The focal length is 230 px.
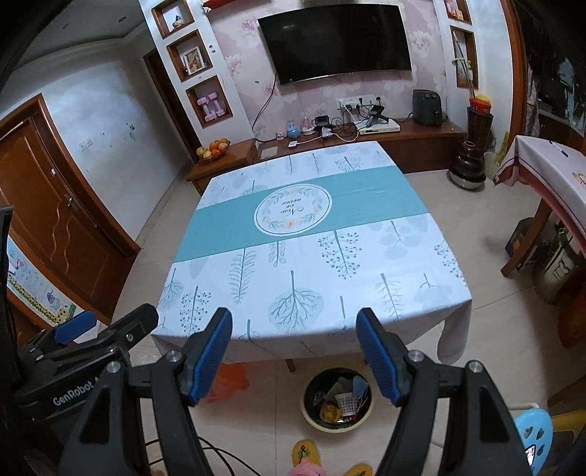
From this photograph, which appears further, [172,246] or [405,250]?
[172,246]

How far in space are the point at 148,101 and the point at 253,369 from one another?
10.866 ft

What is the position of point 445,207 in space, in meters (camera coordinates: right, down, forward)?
(1.026, -0.300, 1.250)

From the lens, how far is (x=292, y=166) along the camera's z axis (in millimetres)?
706

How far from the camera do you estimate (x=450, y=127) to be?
4.271 feet

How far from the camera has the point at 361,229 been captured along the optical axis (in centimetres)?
44.8

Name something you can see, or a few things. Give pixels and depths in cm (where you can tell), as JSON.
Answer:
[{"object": "table", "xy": [366, 293], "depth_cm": 35.4}, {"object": "blue stool", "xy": [533, 433]}, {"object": "round bin", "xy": [338, 400], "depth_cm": 61.6}]

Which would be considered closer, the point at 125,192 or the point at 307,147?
the point at 307,147

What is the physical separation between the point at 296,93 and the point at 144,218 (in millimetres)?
2022

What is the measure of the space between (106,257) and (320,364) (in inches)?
86.44

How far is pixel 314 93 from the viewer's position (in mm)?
1436

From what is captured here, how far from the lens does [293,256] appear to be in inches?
17.67

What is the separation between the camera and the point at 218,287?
0.45 m

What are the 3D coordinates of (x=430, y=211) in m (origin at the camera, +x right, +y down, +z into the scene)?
(0.898, -0.267, 1.263)

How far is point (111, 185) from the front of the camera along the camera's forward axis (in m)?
1.62

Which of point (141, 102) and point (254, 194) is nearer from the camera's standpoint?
point (254, 194)

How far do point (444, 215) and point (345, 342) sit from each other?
4.240 feet

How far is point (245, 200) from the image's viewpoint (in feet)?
2.10
